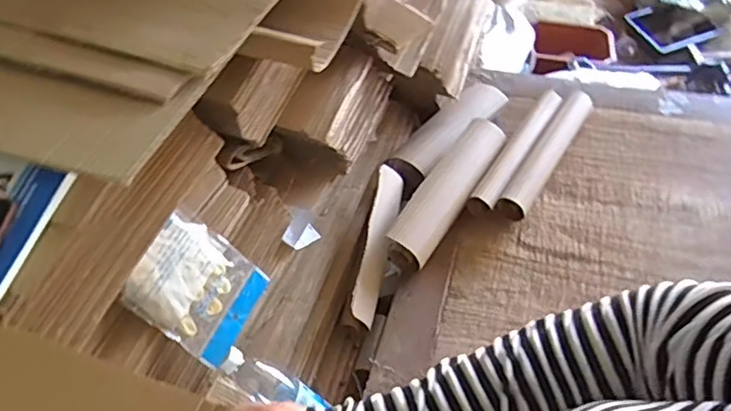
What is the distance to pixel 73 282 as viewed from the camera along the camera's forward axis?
1.940ft

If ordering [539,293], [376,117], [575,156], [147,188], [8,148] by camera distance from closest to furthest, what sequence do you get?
[8,148], [147,188], [539,293], [376,117], [575,156]

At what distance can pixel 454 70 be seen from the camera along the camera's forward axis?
1217 mm

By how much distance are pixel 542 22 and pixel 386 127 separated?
5.914 ft

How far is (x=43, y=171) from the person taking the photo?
22.95 inches

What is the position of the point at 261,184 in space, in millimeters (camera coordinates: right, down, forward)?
(-154, -31, 867)

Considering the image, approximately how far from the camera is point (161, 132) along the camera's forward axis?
1.956ft

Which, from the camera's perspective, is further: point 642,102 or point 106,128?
point 642,102

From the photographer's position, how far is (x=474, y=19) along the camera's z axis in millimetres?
1319

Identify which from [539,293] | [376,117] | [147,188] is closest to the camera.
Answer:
[147,188]

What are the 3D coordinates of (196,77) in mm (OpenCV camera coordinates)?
(-182, -138, 631)

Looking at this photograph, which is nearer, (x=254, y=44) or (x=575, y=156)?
(x=254, y=44)

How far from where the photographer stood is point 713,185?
3.689 ft

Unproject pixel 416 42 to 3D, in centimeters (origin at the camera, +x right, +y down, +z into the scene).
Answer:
(9.2, -29.3, 105.4)

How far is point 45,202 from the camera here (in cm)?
57.1

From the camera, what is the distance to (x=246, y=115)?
0.81 m

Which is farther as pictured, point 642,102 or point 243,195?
point 642,102

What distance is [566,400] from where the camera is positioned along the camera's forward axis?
0.34 meters

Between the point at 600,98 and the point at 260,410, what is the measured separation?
117.6 cm

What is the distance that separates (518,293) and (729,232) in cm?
40.5

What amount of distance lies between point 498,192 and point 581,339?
2.329 feet

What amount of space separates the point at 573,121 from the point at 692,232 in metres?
0.33

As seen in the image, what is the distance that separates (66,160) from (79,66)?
142mm
